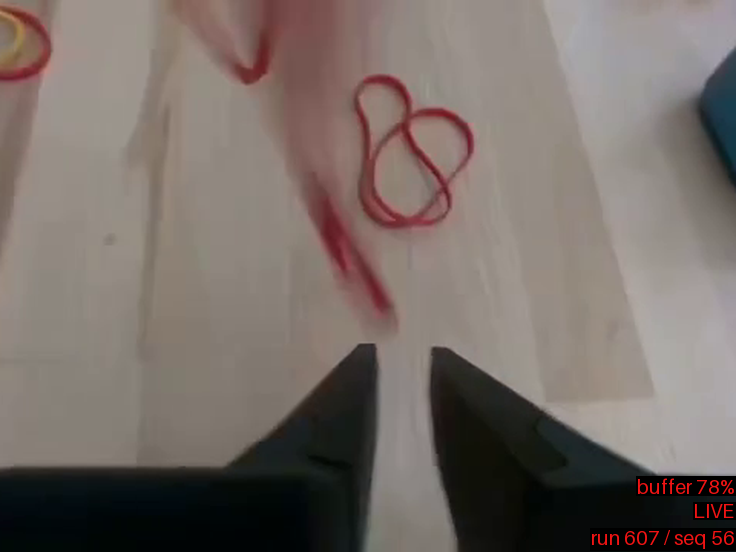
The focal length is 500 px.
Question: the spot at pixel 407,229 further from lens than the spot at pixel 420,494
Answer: yes

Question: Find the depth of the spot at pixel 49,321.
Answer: 0.15 metres

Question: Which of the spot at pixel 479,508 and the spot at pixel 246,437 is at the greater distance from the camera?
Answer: the spot at pixel 246,437

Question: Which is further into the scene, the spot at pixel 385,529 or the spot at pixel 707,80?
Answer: the spot at pixel 707,80

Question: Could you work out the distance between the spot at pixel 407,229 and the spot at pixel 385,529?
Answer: 0.11 metres

